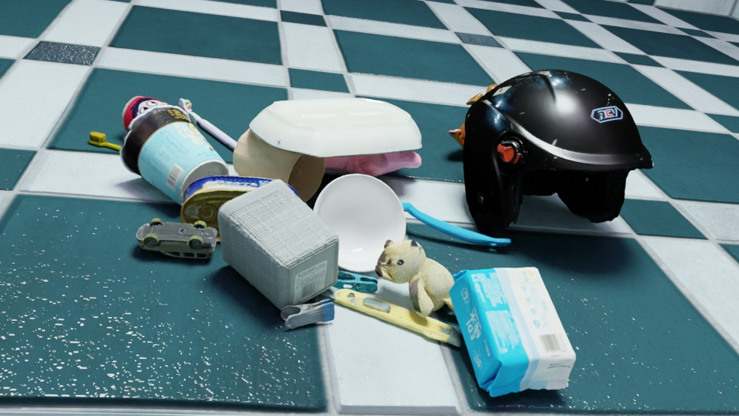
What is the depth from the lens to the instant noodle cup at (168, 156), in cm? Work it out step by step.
Edges: (126, 104), (191, 183)
Actual size parallel to the image plane ≈ 13.6 cm
Apparent size = √((191 − 126)² + (183 − 104)²) = 102 px
Focal length ≈ 690 px
Distance from the camera = focal length × actual size ÷ apparent size = 690 × 13.6 ÷ 102 = 92.0 cm
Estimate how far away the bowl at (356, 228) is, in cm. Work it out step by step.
Edges: (359, 174), (359, 272)
Actual size parallel to the image plane ≈ 12.1 cm
Apparent size = 272 − 174 = 98 px
Distance from the camera = focal length × actual size ÷ apparent size = 690 × 12.1 ÷ 98 = 85.2 cm
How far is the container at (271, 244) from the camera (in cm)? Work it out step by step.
Edges: (228, 201), (321, 293)
Actual size parallel to the image plane ≈ 14.5 cm
Apparent size = √((321 − 228)² + (293 − 201)²) = 131 px
Distance from the camera = focal length × actual size ÷ apparent size = 690 × 14.5 ÷ 131 = 76.4 cm
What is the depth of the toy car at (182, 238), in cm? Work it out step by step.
Edges: (135, 236), (217, 241)
Actual size parallel to the image plane ≈ 9.5 cm
Apparent size = √((217 − 135)² + (241 − 236)²) = 82 px
Distance from the camera = focal length × actual size ÷ apparent size = 690 × 9.5 ÷ 82 = 79.9 cm
